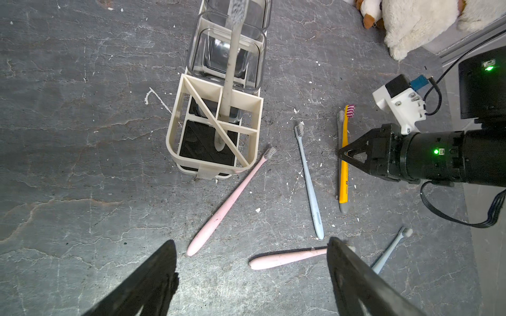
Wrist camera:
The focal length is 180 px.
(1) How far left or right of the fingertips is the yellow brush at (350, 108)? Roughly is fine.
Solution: Right: 21 cm
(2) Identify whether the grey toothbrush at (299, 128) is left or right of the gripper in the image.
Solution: Right
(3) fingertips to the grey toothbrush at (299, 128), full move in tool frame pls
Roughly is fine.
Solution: Right: 8 cm, down: 2 cm, forward: 24 cm
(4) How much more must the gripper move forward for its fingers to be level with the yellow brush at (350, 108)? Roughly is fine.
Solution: Approximately 31 cm
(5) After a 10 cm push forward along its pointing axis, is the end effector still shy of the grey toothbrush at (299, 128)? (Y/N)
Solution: Y
